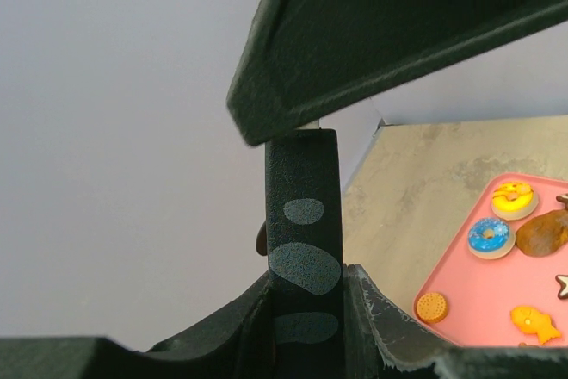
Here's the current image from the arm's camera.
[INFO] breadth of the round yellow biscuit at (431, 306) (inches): 2
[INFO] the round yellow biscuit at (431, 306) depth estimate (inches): 22
